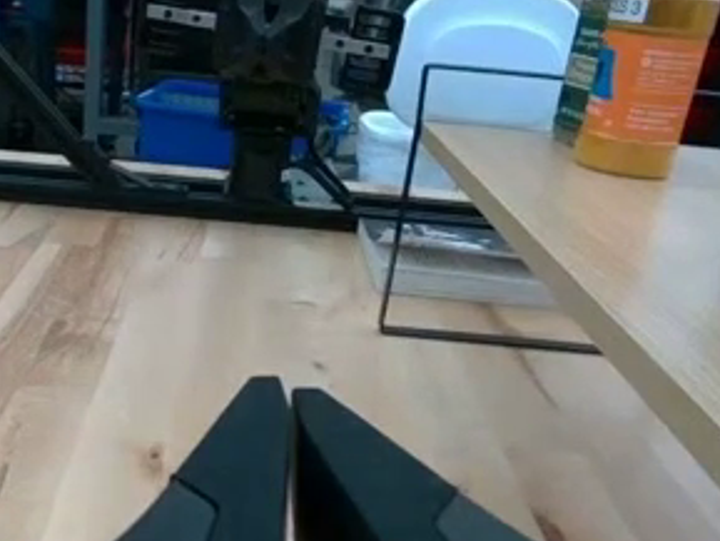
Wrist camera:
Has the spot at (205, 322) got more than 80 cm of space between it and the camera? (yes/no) No.
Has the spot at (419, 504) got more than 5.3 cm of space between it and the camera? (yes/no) Yes.
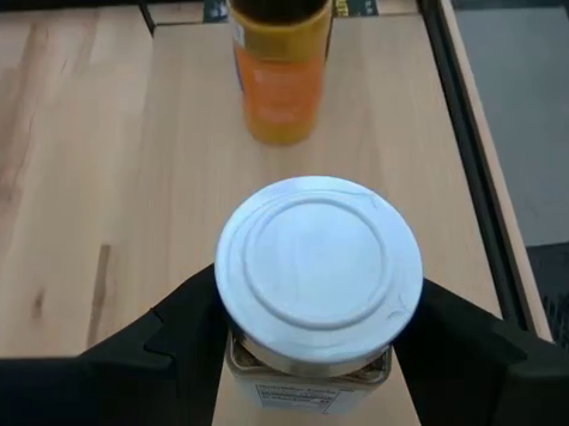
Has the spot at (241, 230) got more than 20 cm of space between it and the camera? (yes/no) No.
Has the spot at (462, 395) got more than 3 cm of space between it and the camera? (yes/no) Yes.
